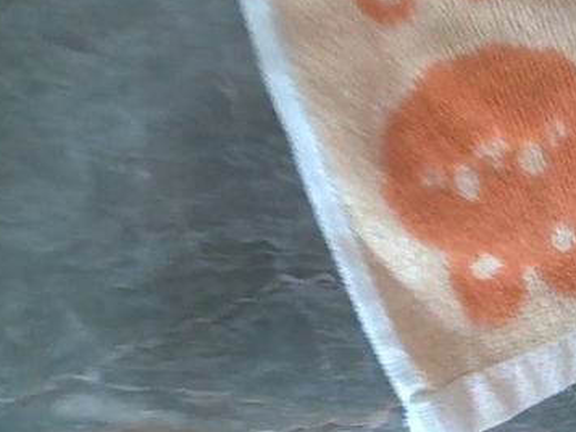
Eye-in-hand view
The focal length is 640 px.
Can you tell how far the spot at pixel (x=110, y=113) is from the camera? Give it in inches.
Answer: Close to 5.5 in.
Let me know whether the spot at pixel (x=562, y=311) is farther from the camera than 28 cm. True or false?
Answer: False
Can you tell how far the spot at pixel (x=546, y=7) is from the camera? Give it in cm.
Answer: Approximately 14.3 cm.
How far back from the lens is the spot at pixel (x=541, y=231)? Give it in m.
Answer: It's 0.144 m away.
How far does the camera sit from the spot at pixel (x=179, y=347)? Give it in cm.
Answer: Close to 14.7 cm.
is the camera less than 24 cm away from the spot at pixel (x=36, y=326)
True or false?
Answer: True
